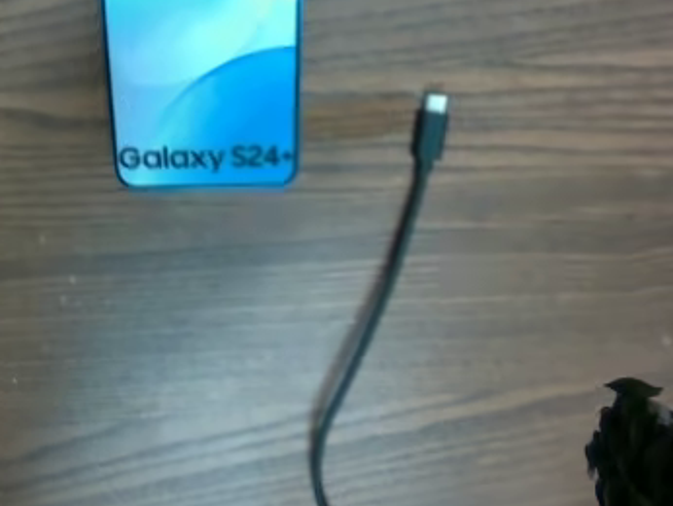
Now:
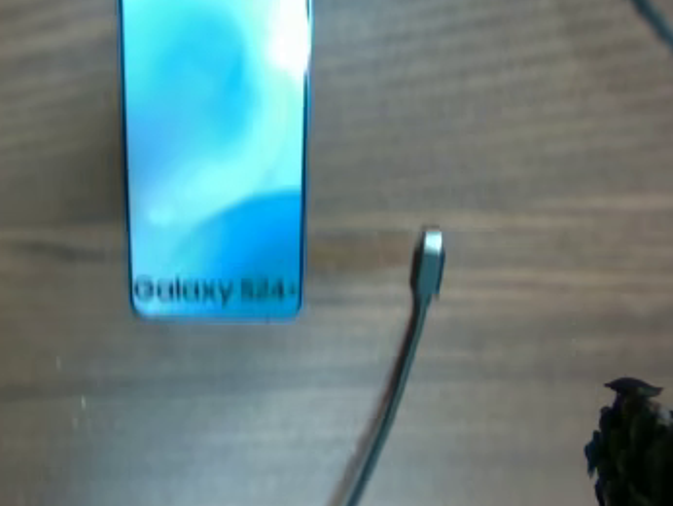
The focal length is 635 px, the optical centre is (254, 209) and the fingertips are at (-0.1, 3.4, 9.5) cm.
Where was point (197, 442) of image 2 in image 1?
[191, 317]
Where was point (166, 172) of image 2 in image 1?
[148, 31]
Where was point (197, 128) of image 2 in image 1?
out of view
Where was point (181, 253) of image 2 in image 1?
[168, 121]
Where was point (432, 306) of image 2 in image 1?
[434, 173]
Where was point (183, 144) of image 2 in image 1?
[167, 2]
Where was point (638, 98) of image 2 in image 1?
out of view
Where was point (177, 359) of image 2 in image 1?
[168, 230]
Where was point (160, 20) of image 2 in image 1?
out of view
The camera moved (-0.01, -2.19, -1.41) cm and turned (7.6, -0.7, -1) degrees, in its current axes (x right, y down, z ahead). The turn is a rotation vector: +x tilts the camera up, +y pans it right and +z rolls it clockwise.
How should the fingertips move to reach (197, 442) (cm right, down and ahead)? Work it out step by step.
Match in image 1: (191, 317)
Lens distortion: small
Corrected for the turn = (191, 317) rotated by (-7.6, 0.7, 1) degrees = (194, 405)
Shift in y = 405 - 442 = -37 px
Pixels from centre = 405 - 209 = 196 px
Depth = (focal length · move down - pixels from centre · move ahead) / shift = (635 · (-2.19) - 196 · (-1.41)) / (-37) = (-1390.65 - (-276.36)) / (-37) = -1114.29 / (-37) = 30.1 cm
Right of the camera = (x - centre x) · depth / focal length = (197 - 254) · 30.1 / 635 = -2.7 cm
Down from the camera = (y - centre y) · depth / focal length = (442 - 209) · 30.1 / 635 = 11.0 cm
Offset = (right, down, depth) - fingertips = (-2.7, 11.0, 30.1) - (-0.1, 3.4, 9.5) = (-2.6, 7.6, 20.6) cm
Would the fingertips close on that exact spot? no
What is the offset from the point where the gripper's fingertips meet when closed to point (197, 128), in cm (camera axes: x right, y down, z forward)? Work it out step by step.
Match in image 1: out of view, so can't triangulate
Estimated depth ≈ 25.6 cm
Right of the camera = (x - centre x) · depth / focal length = (197 - 254) · 25.6 / 635 = -2.3 cm
Down from the camera = (y - centre y) · depth / focal length = (128 - 209) · 25.6 / 635 = -3.3 cm
Offset = (right, down, depth) - fingertips = (-2.3, -3.3, 25.6) - (-0.1, 3.4, 9.5) = (-2.2, -6.7, 16.1) cm
Would the fingertips close on that exact spot? no
